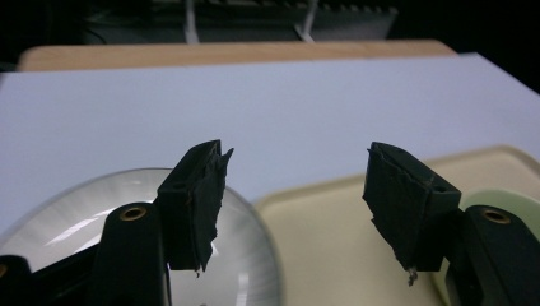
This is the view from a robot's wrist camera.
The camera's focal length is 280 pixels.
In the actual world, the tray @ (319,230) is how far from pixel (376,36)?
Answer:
Approximately 2.217 m.
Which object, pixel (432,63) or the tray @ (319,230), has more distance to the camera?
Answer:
Pixel (432,63).
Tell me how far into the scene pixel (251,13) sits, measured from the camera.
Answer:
Approximately 1.940 m.
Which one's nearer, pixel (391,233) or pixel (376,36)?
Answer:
Pixel (391,233).
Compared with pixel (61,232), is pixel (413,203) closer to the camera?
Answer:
Yep.
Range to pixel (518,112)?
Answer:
Approximately 0.448 m.
